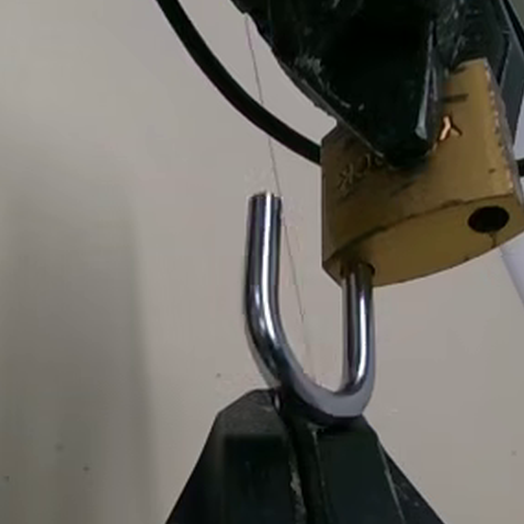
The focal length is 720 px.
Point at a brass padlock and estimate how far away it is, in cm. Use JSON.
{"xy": [418, 223], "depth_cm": 10.1}
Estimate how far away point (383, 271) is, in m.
0.113
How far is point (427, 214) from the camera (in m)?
0.099
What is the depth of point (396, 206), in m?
0.101
